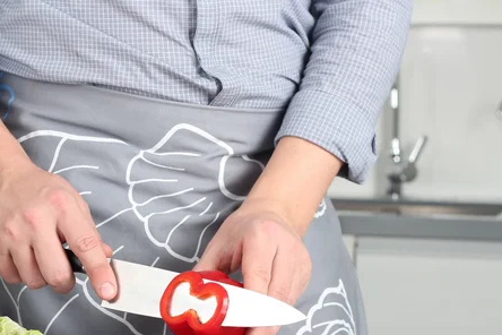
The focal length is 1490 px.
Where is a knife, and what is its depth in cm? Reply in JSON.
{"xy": [157, 280], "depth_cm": 136.8}
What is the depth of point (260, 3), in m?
1.584
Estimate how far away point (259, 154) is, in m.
1.604
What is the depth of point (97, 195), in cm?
153.3
